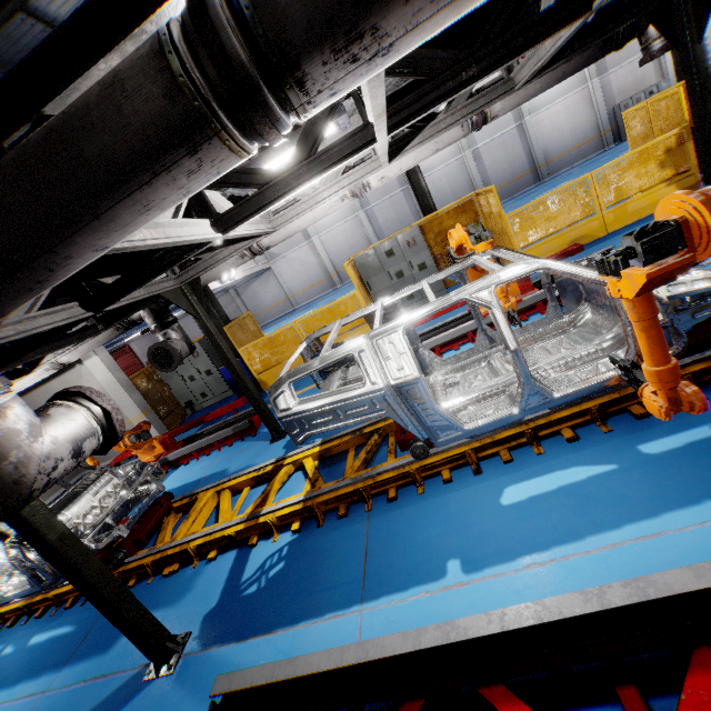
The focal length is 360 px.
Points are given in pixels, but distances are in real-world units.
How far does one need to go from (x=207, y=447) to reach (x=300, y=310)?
18.6m

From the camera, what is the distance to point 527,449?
374 cm

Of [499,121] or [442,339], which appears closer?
[442,339]

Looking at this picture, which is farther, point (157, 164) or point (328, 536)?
point (328, 536)

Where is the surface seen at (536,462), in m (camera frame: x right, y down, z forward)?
(1.79, 1.07, 3.53)

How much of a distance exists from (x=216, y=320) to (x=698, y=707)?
12102mm

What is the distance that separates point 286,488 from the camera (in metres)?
5.36

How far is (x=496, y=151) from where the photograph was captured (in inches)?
933

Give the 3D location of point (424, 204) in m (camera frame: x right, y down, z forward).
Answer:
(2.20, -4.77, 11.27)

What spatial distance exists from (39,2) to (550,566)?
38.7ft

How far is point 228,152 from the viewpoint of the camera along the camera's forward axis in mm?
1453

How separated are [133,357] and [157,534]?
25429 mm

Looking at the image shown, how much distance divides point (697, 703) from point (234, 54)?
131 inches

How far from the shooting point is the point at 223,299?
29359mm

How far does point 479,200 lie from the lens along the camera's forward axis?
10.2m

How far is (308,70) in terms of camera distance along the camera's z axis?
4.16 ft

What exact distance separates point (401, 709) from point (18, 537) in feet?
19.2

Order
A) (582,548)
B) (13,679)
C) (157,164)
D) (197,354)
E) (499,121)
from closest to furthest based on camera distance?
(157,164), (582,548), (13,679), (197,354), (499,121)

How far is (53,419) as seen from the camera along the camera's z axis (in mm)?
2439

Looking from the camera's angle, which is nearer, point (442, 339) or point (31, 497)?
point (31, 497)

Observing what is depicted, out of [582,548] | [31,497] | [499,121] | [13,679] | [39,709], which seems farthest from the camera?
[499,121]

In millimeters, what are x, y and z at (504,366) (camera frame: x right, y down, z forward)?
(1942, 137, 4621)

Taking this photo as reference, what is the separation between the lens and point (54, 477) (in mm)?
2334
